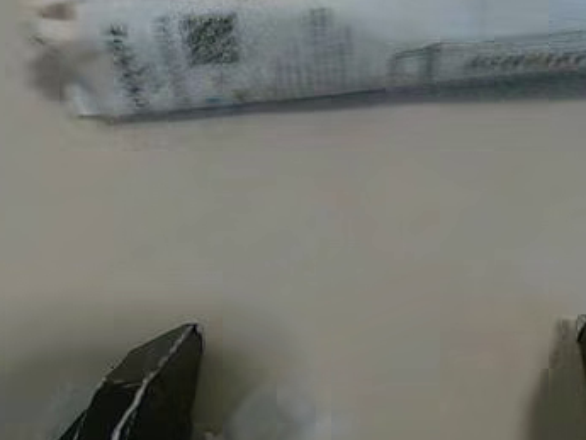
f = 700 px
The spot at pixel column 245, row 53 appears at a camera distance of 11.6 cm.
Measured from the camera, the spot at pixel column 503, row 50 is 11.5 cm away.
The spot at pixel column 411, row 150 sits 12.1 cm from the camera.
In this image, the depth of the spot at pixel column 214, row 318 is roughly 10.9 cm.
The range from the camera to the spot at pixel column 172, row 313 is 11.0 cm.
